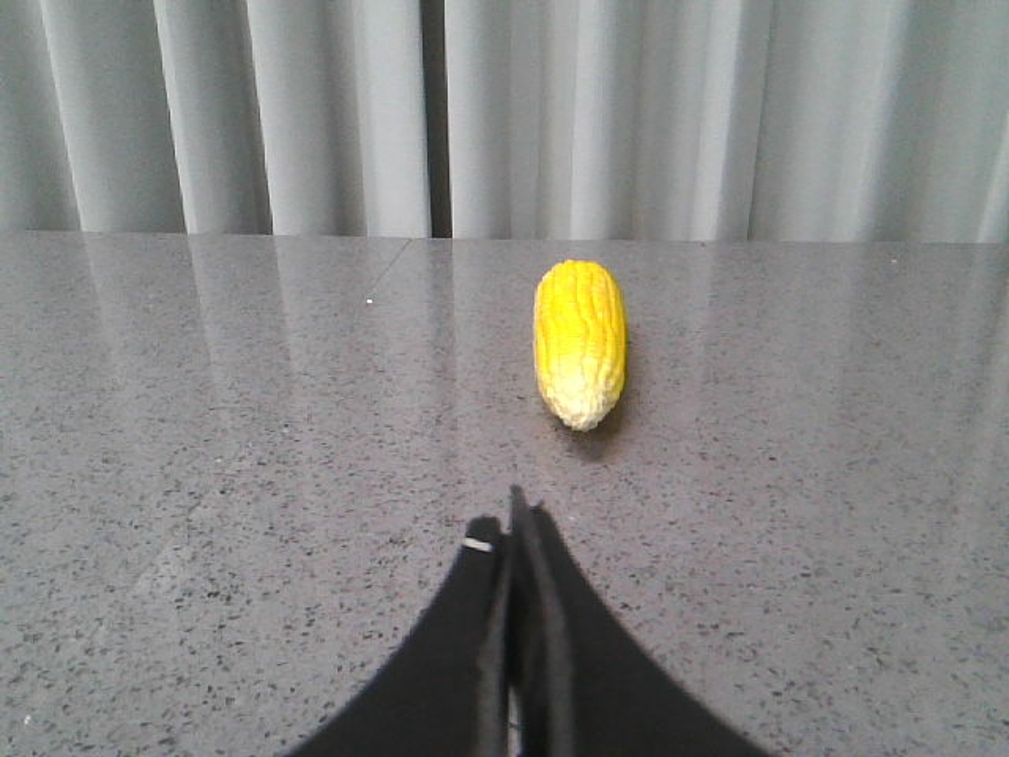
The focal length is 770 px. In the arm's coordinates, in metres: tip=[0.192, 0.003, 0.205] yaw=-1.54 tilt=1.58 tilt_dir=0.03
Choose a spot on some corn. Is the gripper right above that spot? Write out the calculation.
Corn: pixel (579, 343)
Where the gripper would land: below the picture
Offset right in the picture ~ 0.030 m
Offset up in the picture ~ 0.248 m
Picture right, in the arm's axes = (cos(yaw), sin(yaw)) = (cos(-1.54), sin(-1.54)) = (0.031, -1.000)
Picture up, in the arm's axes = (-sin(yaw), cos(yaw)) = (1.000, 0.031)
Move = offset right * picture right + offset up * picture up = 0.030 * (0.031, -1.000) + 0.248 * (1.000, 0.031) = (0.249, -0.022) m
New position = tip + move = (0.192, 0.003) + (0.249, -0.022) = (0.441, -0.019) m
Distance to move = sqrt(0.249**2 + (-0.022)**2) = 0.250 m
Lined up (within 0.02 m)? 0.250 >= 0.02, so no
